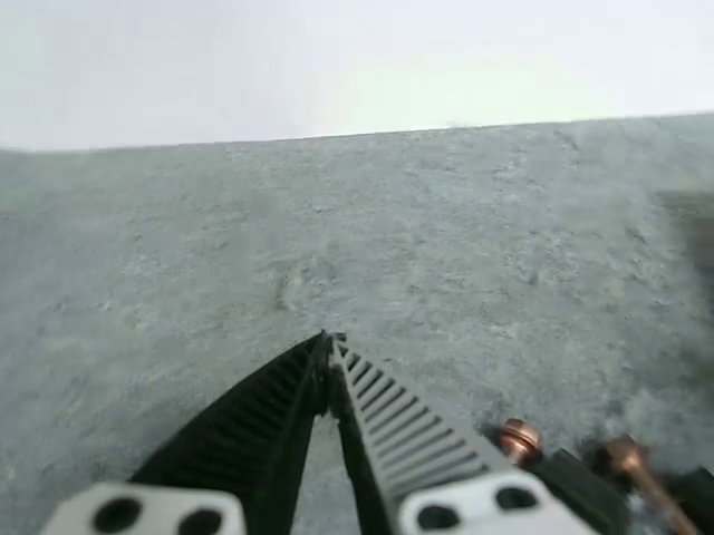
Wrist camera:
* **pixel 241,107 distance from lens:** 17.7 inches
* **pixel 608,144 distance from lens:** 15.3 inches
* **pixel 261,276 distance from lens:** 12.0 inches
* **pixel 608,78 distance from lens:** 15.9 inches
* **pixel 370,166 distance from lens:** 15.5 inches
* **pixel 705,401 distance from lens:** 8.5 inches
